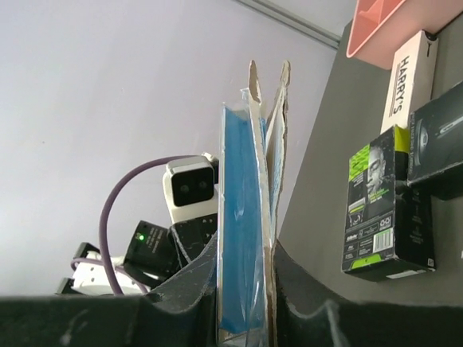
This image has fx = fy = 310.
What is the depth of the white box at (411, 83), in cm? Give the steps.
True span ≈ 6.4 cm
Opposite edges: (390, 80), (431, 87)
Span in the image = √((431 - 390)² + (87 - 80)²) = 42 px
Distance = focal length · true span / span in the image = 310 · 6.4 / 42 = 47.2 cm
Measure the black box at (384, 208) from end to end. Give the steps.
True span ≈ 18.5 cm
Opposite edges: (379, 136), (389, 278)
Span in the image = √((389 - 379)² + (278 - 136)²) = 142 px
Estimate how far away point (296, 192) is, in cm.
82.0
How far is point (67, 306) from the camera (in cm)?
3.3
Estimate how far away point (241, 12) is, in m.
0.903
